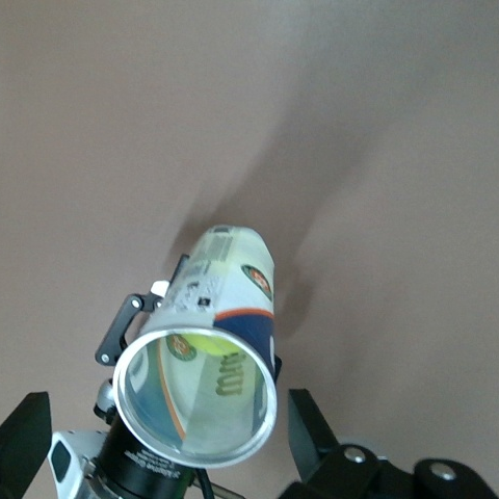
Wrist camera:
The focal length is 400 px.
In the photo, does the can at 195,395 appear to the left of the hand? No.
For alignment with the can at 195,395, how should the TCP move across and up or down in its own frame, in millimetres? Right: 11 mm, then down: 27 mm.
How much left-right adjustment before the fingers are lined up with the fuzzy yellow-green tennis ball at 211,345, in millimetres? Right: 20 mm.
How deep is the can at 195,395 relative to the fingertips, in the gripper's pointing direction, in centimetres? ~6 cm.
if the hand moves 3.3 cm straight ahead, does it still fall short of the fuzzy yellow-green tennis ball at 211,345 Yes.
